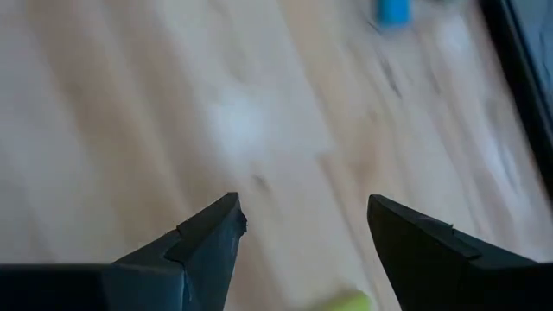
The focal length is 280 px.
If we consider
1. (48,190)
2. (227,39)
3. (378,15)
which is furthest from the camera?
(378,15)

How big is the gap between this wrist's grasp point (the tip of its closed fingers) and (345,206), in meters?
0.142

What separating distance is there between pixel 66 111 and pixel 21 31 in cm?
5.8

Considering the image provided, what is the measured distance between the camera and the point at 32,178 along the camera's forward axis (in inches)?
7.03

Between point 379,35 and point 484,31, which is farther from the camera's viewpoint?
point 484,31

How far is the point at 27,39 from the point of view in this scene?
0.599 ft

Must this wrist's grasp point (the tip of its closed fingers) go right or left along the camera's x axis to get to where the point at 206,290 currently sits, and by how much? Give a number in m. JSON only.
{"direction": "left", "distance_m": 0.030}

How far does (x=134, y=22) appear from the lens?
0.664ft

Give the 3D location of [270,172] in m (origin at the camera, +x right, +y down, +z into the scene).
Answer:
(-0.009, 0.013, 0.225)

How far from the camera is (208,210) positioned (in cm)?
8.7

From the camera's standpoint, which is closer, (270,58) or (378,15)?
(270,58)

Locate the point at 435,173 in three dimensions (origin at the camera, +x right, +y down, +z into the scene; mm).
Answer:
(149, 17, 272)

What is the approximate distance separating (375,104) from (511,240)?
0.703 feet

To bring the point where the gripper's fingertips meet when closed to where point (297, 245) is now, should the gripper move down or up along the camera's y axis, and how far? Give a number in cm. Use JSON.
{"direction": "down", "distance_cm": 5.4}

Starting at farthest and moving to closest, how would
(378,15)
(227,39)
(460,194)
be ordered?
(460,194) → (378,15) → (227,39)

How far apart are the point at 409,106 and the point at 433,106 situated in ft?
0.093

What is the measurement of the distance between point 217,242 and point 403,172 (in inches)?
8.87

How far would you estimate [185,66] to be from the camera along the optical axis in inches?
8.30

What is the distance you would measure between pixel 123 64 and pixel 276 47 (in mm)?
116

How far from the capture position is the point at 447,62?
0.937 feet

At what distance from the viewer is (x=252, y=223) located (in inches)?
8.58

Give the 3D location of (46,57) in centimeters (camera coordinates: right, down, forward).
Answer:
(-15.8, -6.6, 18.5)

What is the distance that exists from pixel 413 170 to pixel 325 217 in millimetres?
100

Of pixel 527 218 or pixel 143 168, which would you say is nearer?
pixel 143 168

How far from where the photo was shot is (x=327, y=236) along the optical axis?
0.235m

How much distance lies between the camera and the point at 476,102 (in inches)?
11.56

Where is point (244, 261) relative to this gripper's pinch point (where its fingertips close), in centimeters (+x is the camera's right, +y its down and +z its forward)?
(-3.9, 6.2, 10.5)
